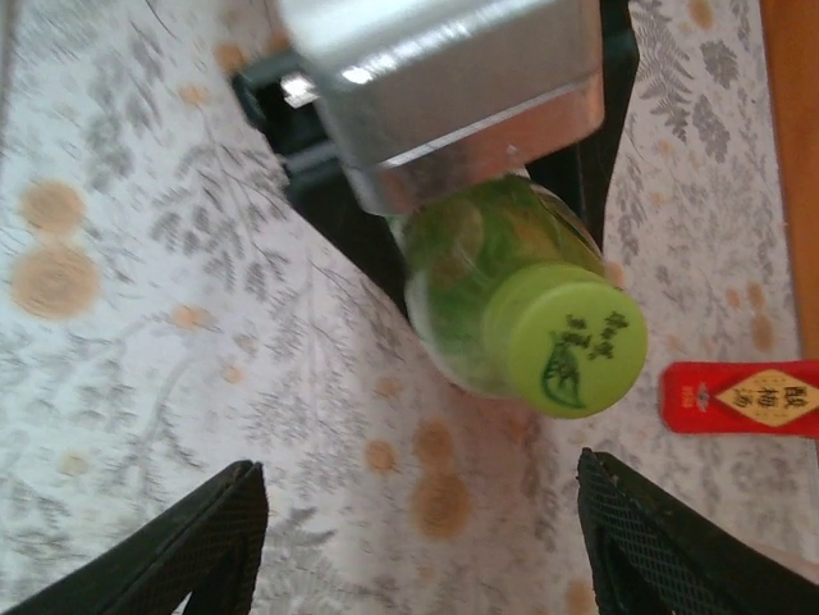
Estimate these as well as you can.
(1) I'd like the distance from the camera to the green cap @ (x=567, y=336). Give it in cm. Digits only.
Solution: 9.6
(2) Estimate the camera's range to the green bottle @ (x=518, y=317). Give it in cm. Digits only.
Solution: 9.5
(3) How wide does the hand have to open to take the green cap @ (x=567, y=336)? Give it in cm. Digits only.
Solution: 3.3
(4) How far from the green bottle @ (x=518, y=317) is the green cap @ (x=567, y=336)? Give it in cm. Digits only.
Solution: 1.0
